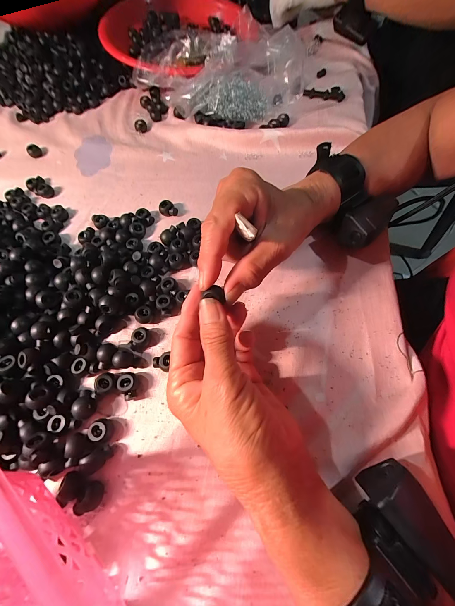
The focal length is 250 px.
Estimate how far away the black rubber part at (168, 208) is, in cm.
29.2
